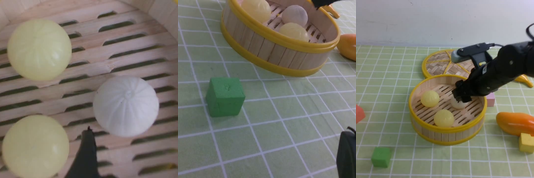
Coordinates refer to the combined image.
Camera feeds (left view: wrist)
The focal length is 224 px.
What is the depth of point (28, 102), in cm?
21.6
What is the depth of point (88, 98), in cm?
20.9
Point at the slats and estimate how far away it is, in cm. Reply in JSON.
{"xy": [71, 86], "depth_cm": 21.3}
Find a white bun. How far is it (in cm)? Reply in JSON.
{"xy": [125, 106], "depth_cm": 16.5}
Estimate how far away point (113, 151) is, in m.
0.20
